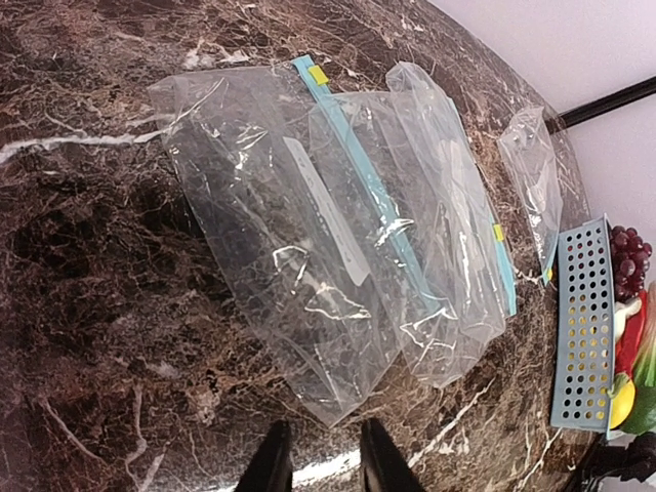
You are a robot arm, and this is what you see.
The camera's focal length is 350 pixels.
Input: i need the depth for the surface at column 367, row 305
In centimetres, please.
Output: around 20.2 cm
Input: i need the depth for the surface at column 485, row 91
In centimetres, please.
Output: around 39.1 cm
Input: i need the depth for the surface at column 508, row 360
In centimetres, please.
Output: around 29.5 cm
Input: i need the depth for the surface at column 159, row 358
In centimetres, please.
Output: around 14.0 cm
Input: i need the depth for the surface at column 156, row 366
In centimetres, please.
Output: around 13.8 cm
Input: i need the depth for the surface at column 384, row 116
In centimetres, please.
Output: around 23.8 cm
